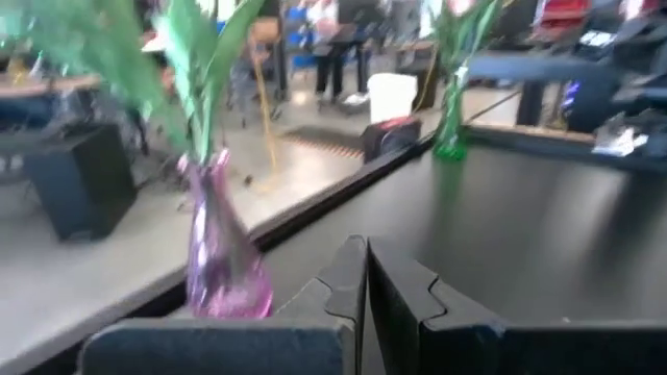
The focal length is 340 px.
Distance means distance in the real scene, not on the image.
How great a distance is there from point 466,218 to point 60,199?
2109mm

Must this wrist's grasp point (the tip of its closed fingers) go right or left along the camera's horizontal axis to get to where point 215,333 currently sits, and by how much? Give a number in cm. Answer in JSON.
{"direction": "left", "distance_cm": 2.3}

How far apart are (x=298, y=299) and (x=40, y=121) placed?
310.6cm

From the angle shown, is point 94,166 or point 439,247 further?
point 94,166

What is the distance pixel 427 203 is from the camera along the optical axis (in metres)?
0.48

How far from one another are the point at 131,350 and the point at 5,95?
2.63m

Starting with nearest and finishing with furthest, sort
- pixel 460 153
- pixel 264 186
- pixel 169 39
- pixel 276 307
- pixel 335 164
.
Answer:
pixel 169 39
pixel 276 307
pixel 460 153
pixel 264 186
pixel 335 164

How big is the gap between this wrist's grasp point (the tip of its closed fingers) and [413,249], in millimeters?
286

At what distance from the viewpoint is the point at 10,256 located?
5.876ft

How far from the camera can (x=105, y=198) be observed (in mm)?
1951

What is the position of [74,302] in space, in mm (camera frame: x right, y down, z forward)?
(-1161, 497, 1478)

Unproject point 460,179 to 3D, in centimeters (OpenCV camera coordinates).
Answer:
(20.0, -1.8, 54.7)

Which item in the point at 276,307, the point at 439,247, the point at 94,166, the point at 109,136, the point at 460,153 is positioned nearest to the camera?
the point at 276,307

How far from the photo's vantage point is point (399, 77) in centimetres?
302.2

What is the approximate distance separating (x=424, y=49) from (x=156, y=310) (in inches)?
199.80

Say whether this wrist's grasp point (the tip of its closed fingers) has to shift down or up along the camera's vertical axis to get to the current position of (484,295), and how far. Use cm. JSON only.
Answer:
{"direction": "down", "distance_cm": 7.8}

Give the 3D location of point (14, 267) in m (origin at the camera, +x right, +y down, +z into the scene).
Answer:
(-1.657, 0.394, 1.717)

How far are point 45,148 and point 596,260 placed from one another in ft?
7.30

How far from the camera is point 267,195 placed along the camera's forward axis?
2.38m

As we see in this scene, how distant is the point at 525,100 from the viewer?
2.12m

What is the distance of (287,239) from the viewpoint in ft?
1.35

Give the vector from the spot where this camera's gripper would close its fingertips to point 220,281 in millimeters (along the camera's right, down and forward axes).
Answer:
(-99, 51, 148)

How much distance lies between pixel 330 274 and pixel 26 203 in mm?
3151

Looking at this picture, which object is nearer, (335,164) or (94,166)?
(94,166)

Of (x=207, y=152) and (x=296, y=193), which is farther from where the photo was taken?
(x=296, y=193)

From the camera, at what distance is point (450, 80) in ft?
1.89

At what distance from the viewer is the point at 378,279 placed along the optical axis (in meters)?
0.08
